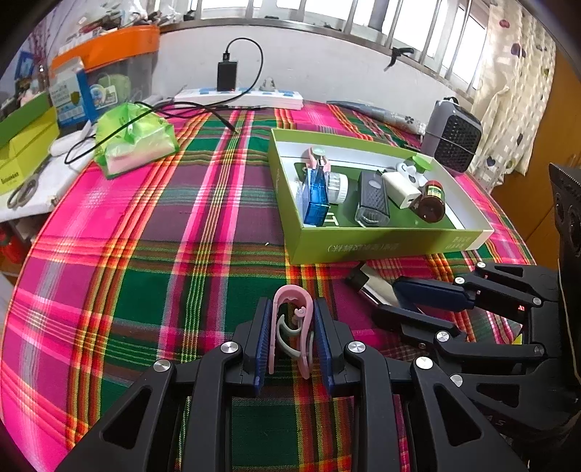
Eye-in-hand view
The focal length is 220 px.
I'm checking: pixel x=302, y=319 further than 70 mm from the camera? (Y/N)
Y

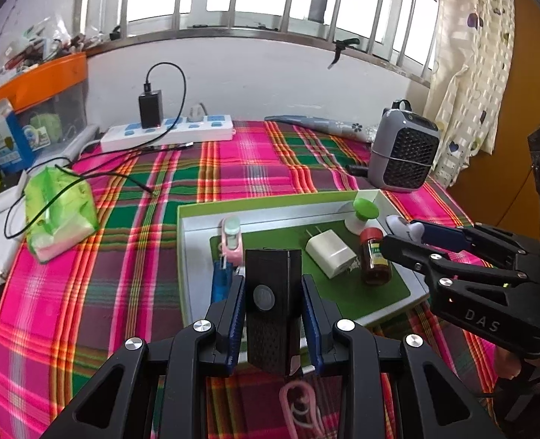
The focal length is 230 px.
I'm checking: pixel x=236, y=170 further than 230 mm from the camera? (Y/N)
Y

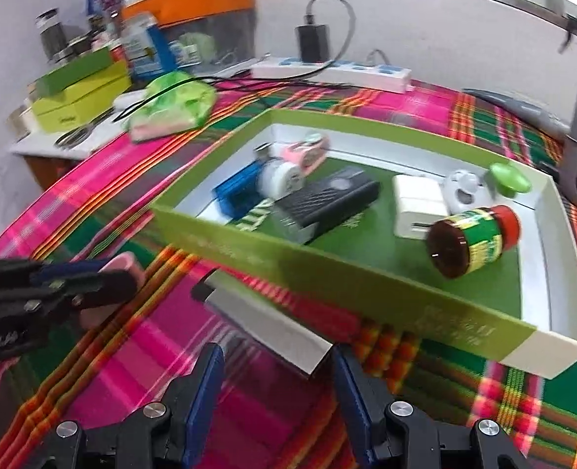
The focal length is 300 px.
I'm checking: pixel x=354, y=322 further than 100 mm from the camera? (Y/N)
Y

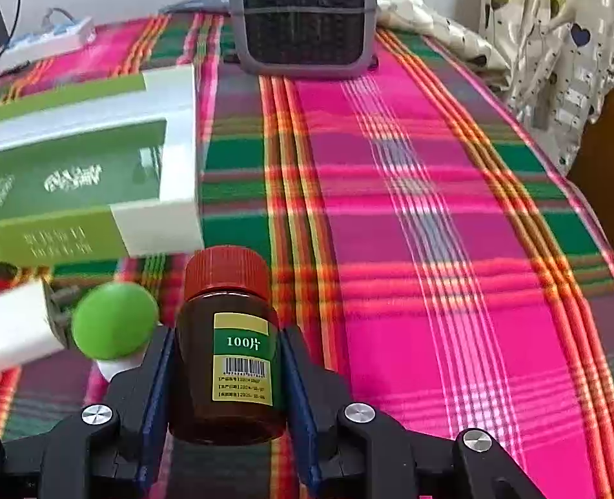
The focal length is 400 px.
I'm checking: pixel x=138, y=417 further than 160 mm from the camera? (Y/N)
N

